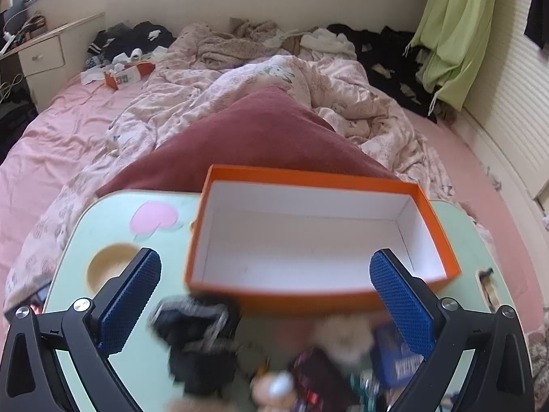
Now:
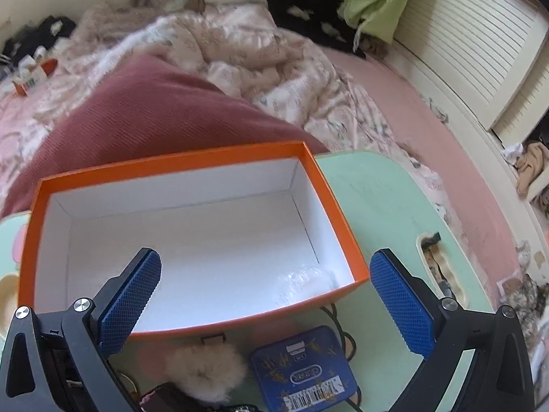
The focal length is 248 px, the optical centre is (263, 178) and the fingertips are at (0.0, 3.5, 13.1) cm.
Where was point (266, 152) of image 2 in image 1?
[388, 186]
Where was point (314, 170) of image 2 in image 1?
[425, 206]
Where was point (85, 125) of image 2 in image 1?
[234, 132]
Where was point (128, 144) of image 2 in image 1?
[279, 158]
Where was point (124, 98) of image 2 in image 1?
[270, 119]
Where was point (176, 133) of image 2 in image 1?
[320, 159]
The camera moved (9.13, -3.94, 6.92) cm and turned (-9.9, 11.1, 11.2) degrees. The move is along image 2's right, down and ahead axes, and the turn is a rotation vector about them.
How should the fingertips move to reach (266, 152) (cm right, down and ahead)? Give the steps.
In image 1: (388, 186)
Lens distortion: too large to triangulate
Depth ≈ 20.3 cm
Right of the camera = (x − centre x) × depth / focal length = (266 − 263) × 20.3 / 248 = 0.2 cm
Down from the camera = (y − centre y) × depth / focal length = (152 − 178) × 20.3 / 248 = -2.1 cm
Offset = (right, down, depth) − fingertips = (0.2, -2.1, 20.3) − (0.0, 3.5, 13.1) = (0.2, -5.6, 7.2) cm
Between the fingers? no
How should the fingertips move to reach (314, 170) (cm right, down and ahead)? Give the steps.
In image 1: (425, 206)
Lens distortion: too large to triangulate
Depth ≈ 19.8 cm
Right of the camera = (x − centre x) × depth / focal length = (314 − 263) × 19.8 / 248 = 4.1 cm
Down from the camera = (y − centre y) × depth / focal length = (170 − 178) × 19.8 / 248 = -0.6 cm
Offset = (right, down, depth) − fingertips = (4.1, -0.6, 19.8) − (0.0, 3.5, 13.1) = (4.1, -4.1, 6.7) cm
Between the fingers? no
